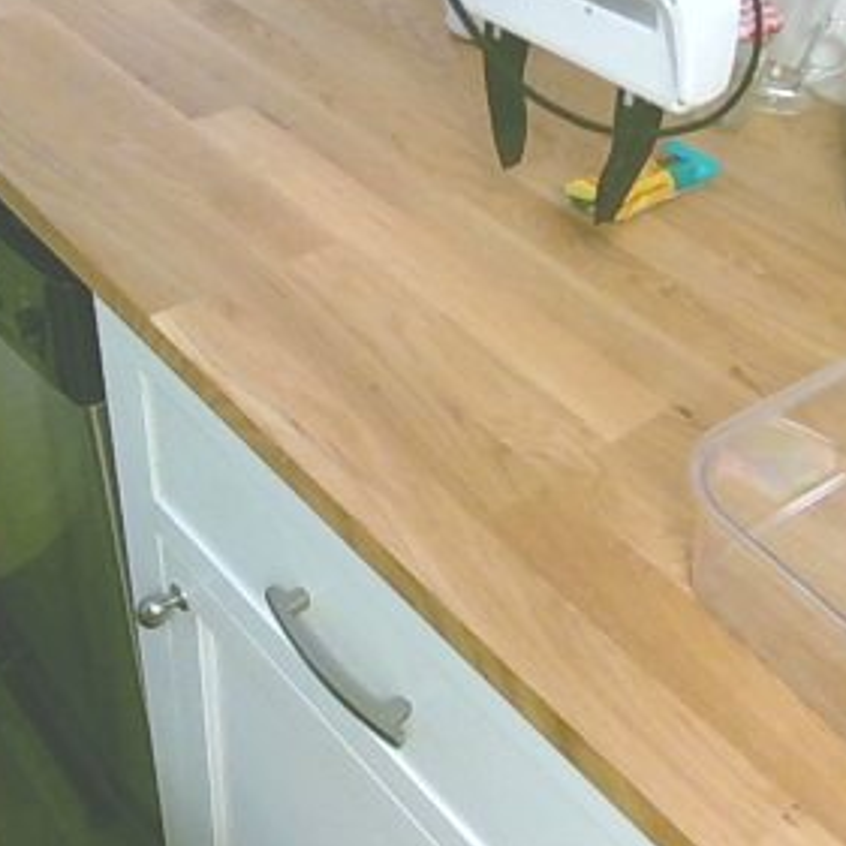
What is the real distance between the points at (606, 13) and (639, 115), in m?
0.06
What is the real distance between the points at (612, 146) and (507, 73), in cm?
9.1
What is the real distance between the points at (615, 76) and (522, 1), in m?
0.08
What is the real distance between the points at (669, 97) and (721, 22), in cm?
4.6
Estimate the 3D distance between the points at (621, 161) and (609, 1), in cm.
9.1
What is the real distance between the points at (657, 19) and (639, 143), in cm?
8.5
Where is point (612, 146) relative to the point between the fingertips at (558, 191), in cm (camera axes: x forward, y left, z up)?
-6.8, -2.7, 1.8
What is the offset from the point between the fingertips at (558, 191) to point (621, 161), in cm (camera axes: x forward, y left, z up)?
-6.8, -3.2, 1.0
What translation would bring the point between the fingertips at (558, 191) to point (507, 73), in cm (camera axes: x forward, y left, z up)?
-2.2, 3.3, 6.9
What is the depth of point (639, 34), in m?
0.62
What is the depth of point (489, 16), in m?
0.70
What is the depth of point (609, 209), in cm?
70.0
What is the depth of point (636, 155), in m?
0.68
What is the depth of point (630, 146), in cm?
66.8
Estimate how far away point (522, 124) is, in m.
0.75
